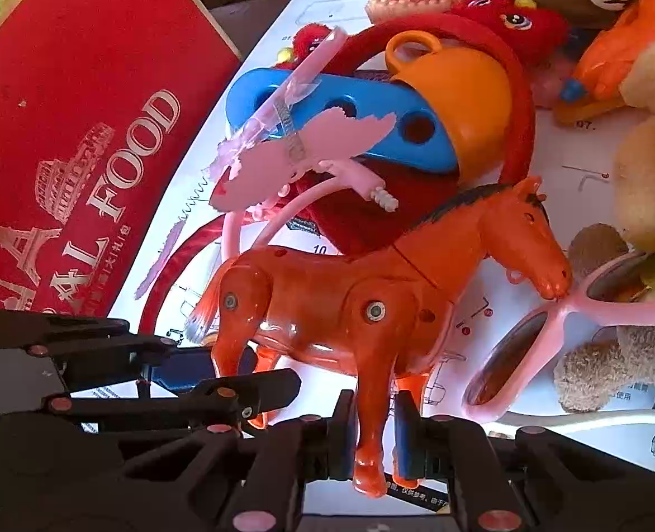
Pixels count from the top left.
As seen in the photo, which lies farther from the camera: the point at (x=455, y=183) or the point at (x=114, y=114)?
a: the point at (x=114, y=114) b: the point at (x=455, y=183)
a
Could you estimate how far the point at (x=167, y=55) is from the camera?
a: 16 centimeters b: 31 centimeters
b
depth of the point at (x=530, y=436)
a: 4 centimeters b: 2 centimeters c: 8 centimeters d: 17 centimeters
c
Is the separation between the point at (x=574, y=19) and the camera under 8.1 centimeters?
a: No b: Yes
a
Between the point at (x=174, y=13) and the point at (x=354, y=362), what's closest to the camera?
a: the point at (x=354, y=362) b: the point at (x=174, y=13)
a
